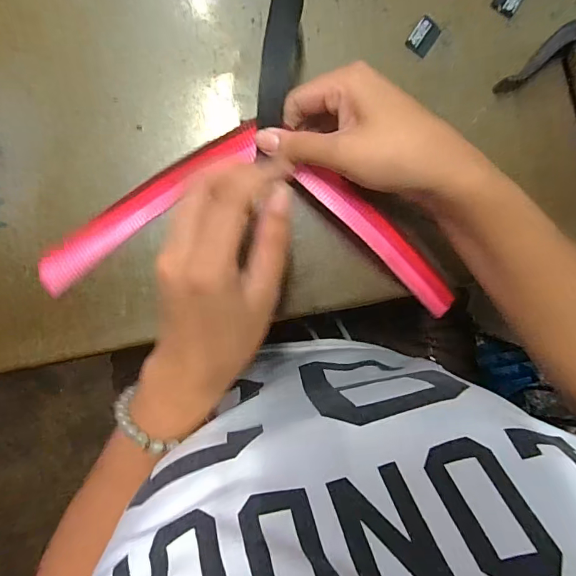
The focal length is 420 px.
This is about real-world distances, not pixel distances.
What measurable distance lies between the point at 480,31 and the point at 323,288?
0.760ft

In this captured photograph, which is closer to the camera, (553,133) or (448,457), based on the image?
(448,457)

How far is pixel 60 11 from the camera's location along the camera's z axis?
29.8cm

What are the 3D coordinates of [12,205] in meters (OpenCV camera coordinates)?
(-0.198, -0.060, 0.305)

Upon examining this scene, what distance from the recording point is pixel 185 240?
0.205 metres

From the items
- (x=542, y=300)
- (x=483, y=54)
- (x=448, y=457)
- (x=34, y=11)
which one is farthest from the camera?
(x=483, y=54)

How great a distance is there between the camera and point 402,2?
0.317 meters

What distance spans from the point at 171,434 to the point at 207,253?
11.8 centimetres

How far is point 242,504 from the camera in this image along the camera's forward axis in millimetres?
193

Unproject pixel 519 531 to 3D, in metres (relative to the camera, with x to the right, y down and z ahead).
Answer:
(0.092, 0.097, 0.169)

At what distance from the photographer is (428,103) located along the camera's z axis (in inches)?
12.74

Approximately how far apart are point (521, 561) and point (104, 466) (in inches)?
9.57

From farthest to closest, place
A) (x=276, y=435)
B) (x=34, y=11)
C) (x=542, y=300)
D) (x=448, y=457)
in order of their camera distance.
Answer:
(x=34, y=11), (x=542, y=300), (x=276, y=435), (x=448, y=457)

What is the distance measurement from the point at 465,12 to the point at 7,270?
392 mm

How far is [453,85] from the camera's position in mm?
326

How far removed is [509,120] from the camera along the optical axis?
32.9 cm

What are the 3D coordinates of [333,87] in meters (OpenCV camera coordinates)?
(0.026, -0.112, 0.238)

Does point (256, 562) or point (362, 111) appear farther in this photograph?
point (362, 111)

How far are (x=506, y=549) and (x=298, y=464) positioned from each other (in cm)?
9.3

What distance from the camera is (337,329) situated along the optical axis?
0.464 m

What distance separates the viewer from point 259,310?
0.230 metres

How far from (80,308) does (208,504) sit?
185 mm
